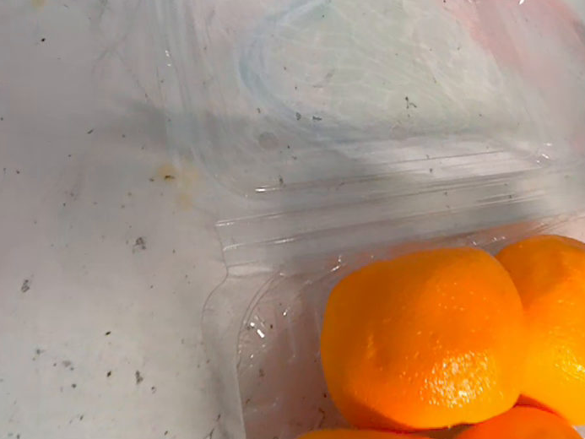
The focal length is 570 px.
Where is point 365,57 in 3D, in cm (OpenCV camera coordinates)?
(3.7, -7.5, 27.2)

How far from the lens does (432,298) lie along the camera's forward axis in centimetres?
19.2

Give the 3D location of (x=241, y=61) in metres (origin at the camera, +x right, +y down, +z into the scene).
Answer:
(-0.021, -0.065, 0.247)

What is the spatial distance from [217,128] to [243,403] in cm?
10.0

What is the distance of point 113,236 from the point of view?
0.720 ft

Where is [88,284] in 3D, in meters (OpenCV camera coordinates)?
(-0.069, 0.020, 0.214)

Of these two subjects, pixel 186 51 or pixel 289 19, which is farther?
pixel 289 19

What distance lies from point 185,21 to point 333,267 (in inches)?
4.59

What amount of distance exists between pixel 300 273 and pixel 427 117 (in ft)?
0.33

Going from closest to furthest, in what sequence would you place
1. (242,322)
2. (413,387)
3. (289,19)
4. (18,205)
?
(413,387)
(18,205)
(242,322)
(289,19)

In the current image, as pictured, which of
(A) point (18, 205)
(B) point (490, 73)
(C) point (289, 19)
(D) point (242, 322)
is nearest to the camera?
(A) point (18, 205)

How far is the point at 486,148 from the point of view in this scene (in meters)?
0.29

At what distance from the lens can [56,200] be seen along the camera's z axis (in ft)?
0.70

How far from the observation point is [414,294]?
0.637ft

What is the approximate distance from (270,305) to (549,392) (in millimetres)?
115

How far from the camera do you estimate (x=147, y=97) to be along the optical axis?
0.23 m

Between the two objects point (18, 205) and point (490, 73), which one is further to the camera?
point (490, 73)

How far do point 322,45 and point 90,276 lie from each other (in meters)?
0.14

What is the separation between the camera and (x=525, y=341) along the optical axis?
0.21 meters

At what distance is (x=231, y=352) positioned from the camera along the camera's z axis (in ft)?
0.75

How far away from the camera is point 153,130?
229mm
